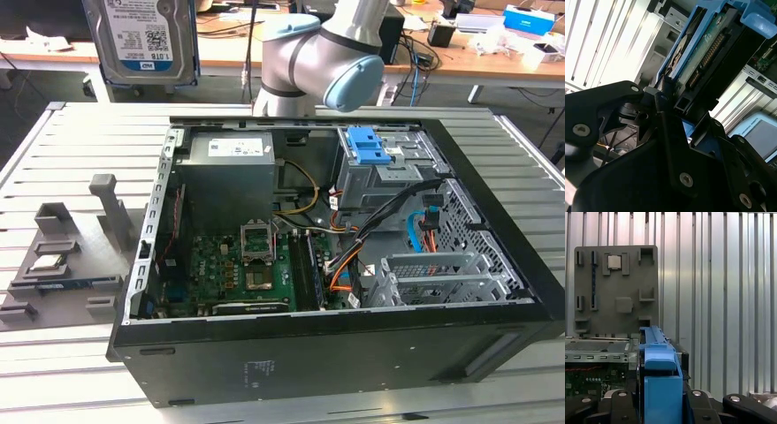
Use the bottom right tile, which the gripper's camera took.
How wide should I open the fingers to get around the grey fixture plate at [617, 291]?
20.6 cm
I'm trying to figure out if the disk at [659, 382] or the grey fixture plate at [617, 291] is closer to the camera. Which?
the disk
